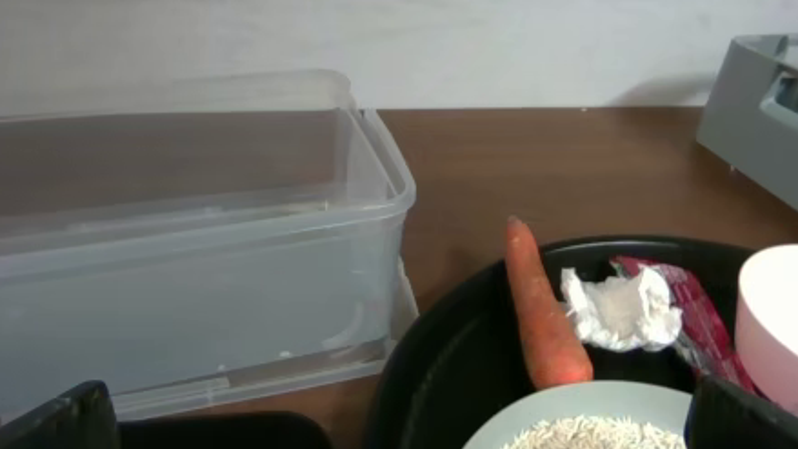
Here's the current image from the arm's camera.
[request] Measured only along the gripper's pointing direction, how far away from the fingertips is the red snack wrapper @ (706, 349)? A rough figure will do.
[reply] approx. 18 cm
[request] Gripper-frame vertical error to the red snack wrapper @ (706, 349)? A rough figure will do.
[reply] down: 14 cm
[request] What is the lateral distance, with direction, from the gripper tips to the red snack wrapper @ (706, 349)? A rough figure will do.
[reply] right: 16 cm
